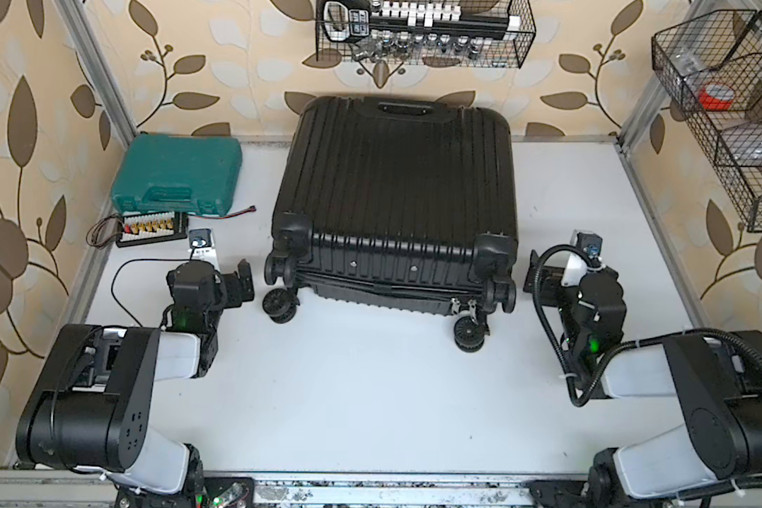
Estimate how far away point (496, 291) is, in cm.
78.4
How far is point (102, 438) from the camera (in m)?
0.445
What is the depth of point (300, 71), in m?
1.124
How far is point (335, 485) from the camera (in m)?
0.789
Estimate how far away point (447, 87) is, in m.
1.171
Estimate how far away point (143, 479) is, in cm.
56.4
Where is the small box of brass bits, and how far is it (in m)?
(136, 228), 1.057 m
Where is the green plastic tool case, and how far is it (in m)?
(153, 173), 1.134 m
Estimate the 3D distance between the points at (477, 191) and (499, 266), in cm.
13.3
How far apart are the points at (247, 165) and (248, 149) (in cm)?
4.5
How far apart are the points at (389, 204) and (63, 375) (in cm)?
51.3
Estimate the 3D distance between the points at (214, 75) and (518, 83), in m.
0.671
